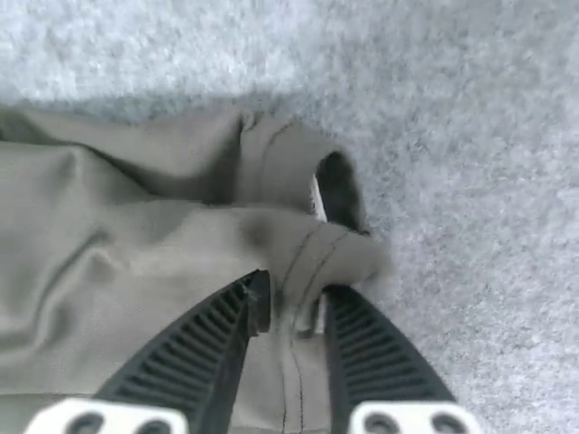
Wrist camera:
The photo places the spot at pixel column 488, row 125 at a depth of 15 cm.
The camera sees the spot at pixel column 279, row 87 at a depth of 15 cm.
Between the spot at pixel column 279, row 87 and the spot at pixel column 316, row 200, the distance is 4 cm.
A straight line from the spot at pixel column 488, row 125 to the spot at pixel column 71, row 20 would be 16 cm long.
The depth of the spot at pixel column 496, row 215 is 17 cm.
